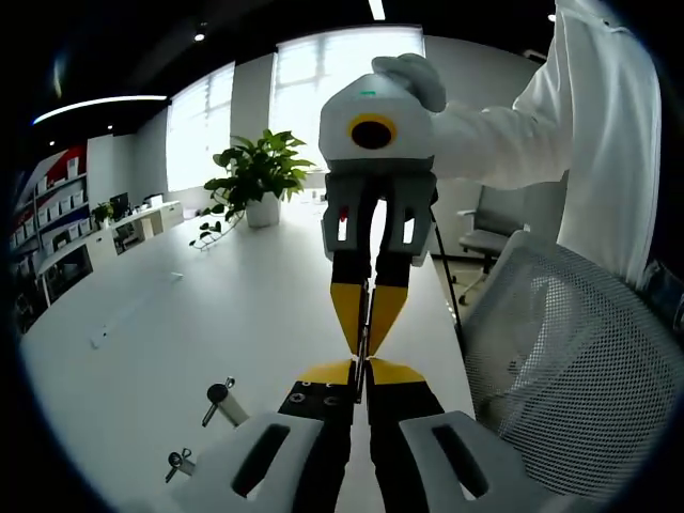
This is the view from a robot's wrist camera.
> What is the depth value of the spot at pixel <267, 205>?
approximately 72.6 centimetres
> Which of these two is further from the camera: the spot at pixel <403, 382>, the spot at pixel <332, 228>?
the spot at pixel <332, 228>
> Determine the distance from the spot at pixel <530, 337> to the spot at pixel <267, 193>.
approximately 77.6 centimetres
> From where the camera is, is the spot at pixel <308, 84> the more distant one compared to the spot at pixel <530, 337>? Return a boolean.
true
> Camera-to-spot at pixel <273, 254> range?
approximately 53.6 centimetres
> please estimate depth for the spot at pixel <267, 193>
approximately 69.8 centimetres
